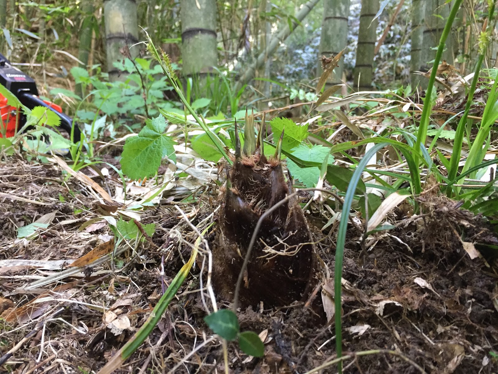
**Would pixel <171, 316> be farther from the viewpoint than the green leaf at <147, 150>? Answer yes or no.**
No.

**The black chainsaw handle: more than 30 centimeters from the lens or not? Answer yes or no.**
Yes.

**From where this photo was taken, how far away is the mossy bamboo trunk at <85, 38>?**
About 160.2 centimeters.

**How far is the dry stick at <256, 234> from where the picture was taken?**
About 28.3 centimeters.

